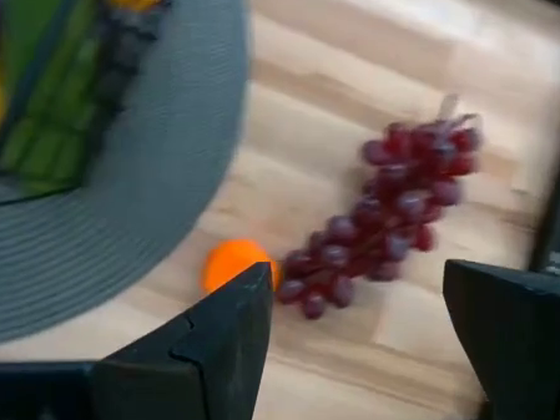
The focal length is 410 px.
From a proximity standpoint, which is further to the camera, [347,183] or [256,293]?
[347,183]

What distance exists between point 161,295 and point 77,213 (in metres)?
0.072

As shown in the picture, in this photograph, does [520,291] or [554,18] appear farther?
[554,18]

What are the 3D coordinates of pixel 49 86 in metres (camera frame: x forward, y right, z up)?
(0.191, -0.102, 0.055)

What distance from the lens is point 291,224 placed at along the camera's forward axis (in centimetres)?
26.8

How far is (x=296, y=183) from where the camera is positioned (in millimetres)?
269

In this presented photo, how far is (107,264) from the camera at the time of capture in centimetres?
26.2

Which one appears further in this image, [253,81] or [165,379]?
[253,81]

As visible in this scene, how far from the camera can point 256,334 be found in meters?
0.088

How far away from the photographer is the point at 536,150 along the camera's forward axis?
0.276 m

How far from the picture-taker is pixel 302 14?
274 mm

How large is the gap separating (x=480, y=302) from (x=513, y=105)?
253mm

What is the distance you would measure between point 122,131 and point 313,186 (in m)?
0.126

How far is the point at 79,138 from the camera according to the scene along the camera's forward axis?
0.230 metres

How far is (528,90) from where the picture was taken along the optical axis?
0.277 m

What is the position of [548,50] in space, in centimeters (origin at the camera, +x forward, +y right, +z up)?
(27.9, 20.0, 12.0)

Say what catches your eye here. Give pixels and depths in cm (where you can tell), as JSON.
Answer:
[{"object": "small orange", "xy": [235, 263]}, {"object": "purple grapes", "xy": [397, 216], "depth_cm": 23.4}]

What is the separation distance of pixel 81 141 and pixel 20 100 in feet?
0.323
